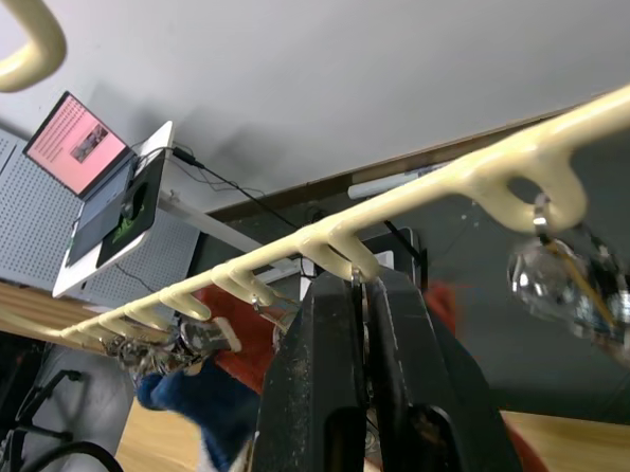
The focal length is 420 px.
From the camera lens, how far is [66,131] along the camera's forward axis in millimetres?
1188

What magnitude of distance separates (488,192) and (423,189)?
11mm

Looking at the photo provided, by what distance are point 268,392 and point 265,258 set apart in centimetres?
4.4

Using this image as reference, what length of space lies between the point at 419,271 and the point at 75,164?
3.452 ft

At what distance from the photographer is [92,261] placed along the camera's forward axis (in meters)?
1.02

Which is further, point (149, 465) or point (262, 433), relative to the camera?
point (149, 465)

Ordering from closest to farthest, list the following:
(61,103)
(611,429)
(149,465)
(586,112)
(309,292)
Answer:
1. (586,112)
2. (309,292)
3. (611,429)
4. (149,465)
5. (61,103)

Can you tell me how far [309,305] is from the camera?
8.0 cm

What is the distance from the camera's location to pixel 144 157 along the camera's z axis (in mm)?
1106

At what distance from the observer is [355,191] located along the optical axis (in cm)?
138.3

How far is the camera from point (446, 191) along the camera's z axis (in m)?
0.07

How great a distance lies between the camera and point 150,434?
0.57 m

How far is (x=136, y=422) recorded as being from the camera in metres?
0.59

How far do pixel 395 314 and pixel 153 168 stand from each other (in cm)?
103.7

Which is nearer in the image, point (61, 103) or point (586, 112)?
point (586, 112)

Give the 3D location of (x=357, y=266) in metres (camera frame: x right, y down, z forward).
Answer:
(0.009, 0.007, 0.092)

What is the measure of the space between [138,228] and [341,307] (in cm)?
93.3

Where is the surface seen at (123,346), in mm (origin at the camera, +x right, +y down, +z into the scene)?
(-70, 41, 152)

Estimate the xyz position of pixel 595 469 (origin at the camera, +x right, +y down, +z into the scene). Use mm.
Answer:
(163, 136, 237)

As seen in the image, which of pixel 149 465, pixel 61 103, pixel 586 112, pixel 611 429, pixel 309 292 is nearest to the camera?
pixel 586 112

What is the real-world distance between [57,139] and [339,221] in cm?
137.8

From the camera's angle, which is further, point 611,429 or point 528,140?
point 611,429

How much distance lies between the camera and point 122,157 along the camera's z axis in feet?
3.94
